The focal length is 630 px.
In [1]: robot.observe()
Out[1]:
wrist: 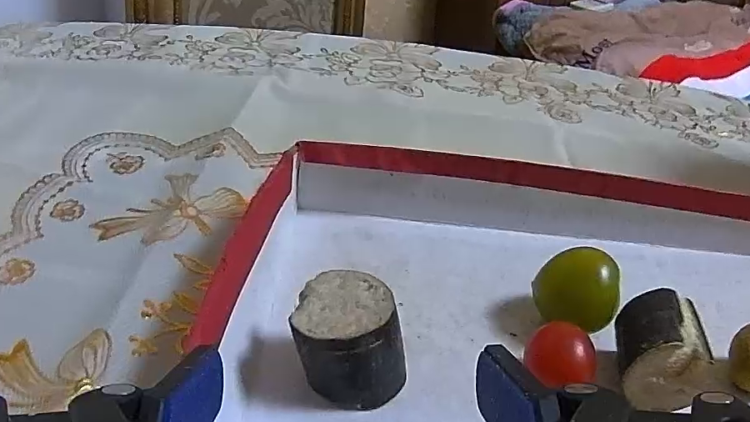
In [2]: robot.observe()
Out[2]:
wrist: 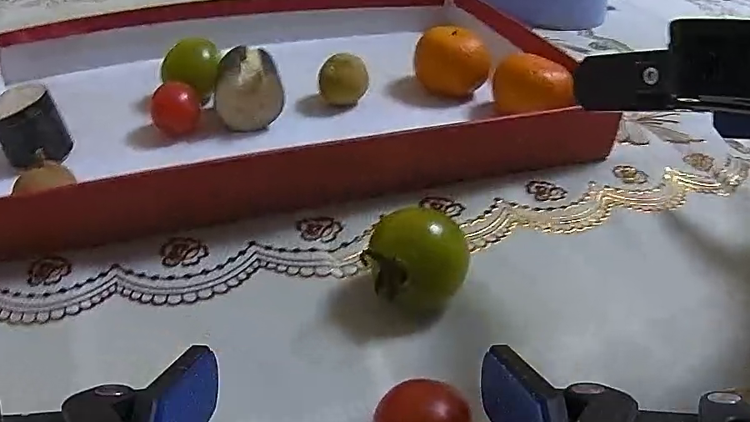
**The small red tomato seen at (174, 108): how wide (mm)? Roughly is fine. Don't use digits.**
Twenty-five millimetres.

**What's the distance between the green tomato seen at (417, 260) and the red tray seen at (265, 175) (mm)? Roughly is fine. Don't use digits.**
Seventy-one millimetres.

